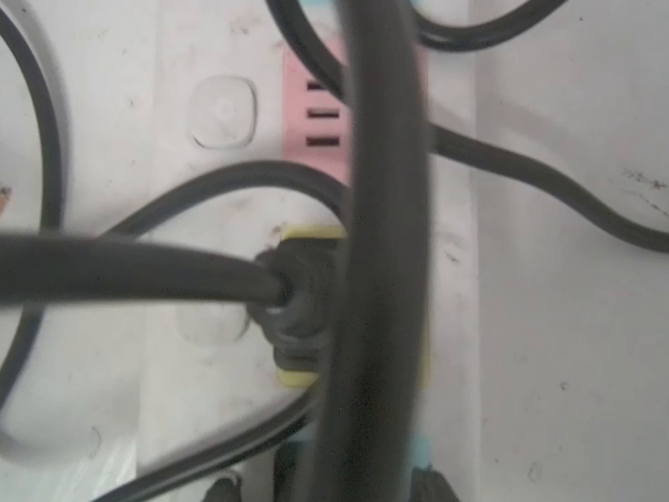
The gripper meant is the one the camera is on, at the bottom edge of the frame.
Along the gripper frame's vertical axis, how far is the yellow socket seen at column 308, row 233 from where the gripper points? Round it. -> Up 4 cm.
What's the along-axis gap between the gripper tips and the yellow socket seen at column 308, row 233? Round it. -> 3 cm.
